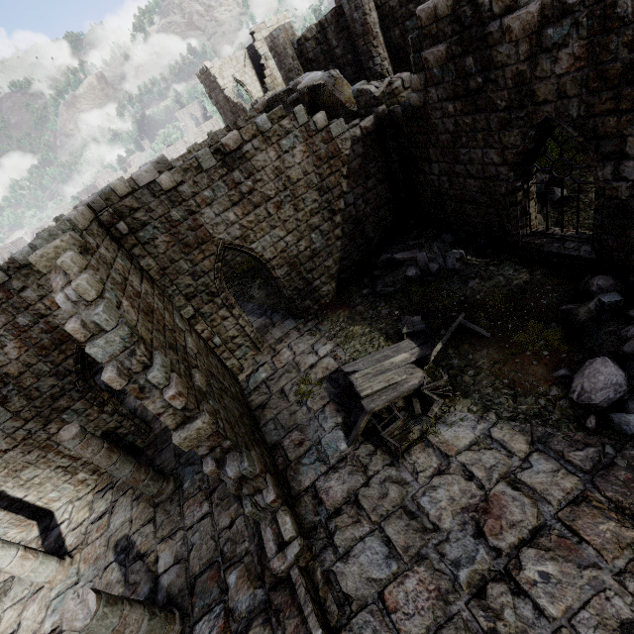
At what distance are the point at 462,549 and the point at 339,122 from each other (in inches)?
442

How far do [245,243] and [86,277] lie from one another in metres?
5.42

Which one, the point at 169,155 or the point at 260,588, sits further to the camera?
the point at 169,155

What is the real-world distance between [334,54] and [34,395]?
20.5 metres

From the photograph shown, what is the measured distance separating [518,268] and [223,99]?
2710cm

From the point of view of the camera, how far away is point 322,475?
7488 millimetres

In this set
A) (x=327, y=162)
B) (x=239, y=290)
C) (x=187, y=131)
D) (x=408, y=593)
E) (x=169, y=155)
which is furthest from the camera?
(x=187, y=131)

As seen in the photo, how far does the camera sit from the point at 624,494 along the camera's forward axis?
4.94m

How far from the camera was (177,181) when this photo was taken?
8.88 m

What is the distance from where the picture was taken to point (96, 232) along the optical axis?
7379 millimetres

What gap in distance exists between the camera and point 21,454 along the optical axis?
9953 mm

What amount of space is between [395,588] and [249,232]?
9467 mm

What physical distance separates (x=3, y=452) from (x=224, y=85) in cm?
2747

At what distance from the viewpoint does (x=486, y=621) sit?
4.63 metres

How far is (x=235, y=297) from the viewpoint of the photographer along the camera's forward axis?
17312 millimetres

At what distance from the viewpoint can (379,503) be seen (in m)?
6.47

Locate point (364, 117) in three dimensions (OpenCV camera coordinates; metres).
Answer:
(1.62, -6.89, 10.95)

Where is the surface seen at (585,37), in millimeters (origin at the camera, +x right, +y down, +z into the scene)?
(4428, -4607, 5219)

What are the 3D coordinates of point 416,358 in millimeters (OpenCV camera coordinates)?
(2616, 1080, 8328)

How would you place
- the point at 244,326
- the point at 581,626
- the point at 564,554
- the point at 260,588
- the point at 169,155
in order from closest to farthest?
the point at 581,626, the point at 564,554, the point at 260,588, the point at 244,326, the point at 169,155

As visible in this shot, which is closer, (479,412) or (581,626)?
(581,626)

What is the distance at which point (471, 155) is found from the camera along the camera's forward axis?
8539 millimetres

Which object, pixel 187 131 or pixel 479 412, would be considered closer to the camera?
pixel 479 412
